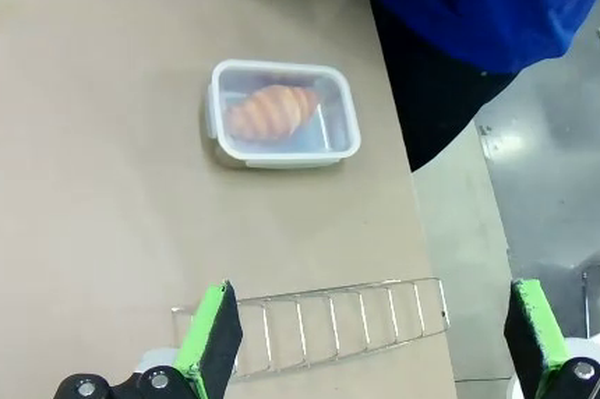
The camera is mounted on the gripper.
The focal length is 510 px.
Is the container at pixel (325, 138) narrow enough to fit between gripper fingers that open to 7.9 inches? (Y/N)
Y.
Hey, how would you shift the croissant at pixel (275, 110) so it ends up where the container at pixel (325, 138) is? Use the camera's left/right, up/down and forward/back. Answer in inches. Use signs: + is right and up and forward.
(2.5, -1.4, 2.2)
